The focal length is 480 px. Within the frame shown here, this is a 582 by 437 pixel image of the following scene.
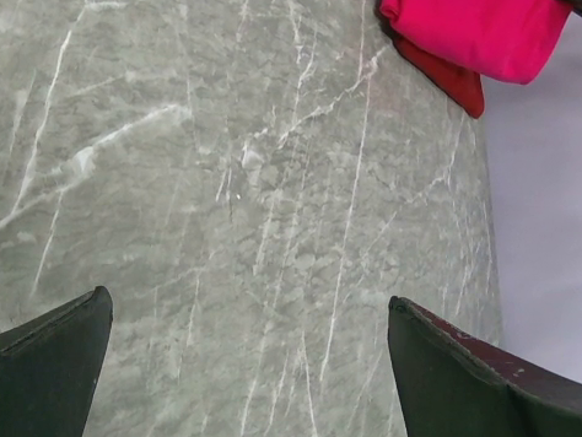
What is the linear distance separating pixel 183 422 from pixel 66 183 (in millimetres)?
163

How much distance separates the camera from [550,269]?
2.548ft

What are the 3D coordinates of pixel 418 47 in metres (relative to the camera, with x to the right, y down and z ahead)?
(0.156, -0.210, 0.611)

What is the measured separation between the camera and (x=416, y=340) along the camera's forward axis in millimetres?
120

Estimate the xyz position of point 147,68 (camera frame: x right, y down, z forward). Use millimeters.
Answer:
(-93, -97, 312)

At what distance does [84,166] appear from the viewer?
0.269 meters

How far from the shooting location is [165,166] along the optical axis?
1.025 feet

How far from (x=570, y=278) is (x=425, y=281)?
0.322m

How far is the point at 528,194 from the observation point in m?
0.804

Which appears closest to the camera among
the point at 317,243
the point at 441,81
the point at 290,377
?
the point at 290,377

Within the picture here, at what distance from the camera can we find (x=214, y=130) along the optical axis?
350 millimetres

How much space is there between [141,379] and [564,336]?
0.714 meters

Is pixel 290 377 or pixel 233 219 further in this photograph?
pixel 290 377

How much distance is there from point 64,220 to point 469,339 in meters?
0.223

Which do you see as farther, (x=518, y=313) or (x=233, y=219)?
(x=518, y=313)

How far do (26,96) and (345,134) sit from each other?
0.309 m

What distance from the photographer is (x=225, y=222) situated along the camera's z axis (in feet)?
1.137

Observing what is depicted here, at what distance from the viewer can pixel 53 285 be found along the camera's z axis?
0.806 ft

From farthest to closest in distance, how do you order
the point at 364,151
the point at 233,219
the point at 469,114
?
the point at 469,114 > the point at 364,151 > the point at 233,219

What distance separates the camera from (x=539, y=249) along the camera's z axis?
2.585 feet

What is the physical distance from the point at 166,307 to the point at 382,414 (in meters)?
0.284

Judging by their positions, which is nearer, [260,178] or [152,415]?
[152,415]

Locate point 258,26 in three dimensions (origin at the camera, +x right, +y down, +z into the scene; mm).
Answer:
(-27, -158, 405)
